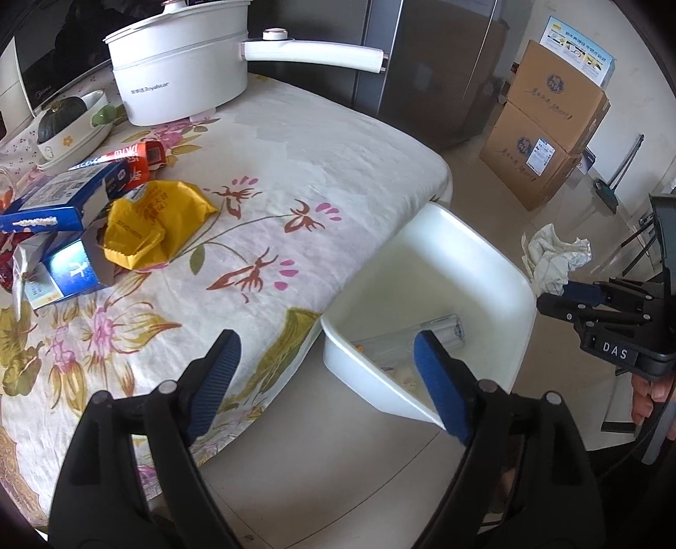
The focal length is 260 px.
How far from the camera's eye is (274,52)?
0.865ft

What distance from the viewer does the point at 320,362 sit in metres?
0.451

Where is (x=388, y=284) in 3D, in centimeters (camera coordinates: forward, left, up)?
(46.3, -11.1, -3.3)

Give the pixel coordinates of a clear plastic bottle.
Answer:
(445,331)

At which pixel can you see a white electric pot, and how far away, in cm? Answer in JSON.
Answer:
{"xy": [182, 67], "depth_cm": 21.9}

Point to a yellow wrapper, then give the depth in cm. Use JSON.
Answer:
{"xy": [152, 224], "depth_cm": 17.3}

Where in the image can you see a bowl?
(72, 126)

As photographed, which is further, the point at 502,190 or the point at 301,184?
the point at 502,190

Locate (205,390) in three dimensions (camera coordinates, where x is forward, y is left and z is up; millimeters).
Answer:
(73, 41, -42)

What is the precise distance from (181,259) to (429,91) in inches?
24.01

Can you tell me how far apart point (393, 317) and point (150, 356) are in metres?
0.407

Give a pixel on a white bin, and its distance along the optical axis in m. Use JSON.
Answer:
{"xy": [486, 270], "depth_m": 0.308}

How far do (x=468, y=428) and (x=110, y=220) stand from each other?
23.4 centimetres

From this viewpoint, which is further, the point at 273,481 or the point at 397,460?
the point at 397,460

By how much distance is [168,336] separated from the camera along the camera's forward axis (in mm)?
151

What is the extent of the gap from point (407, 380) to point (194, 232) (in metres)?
0.394

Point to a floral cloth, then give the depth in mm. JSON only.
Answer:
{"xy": [296, 169], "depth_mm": 249}

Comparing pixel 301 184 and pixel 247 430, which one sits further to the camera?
pixel 247 430

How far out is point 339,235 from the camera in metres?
0.208

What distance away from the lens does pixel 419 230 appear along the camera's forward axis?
347mm

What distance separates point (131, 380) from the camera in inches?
5.14

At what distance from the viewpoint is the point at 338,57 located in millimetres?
269

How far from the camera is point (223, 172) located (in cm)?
24.1
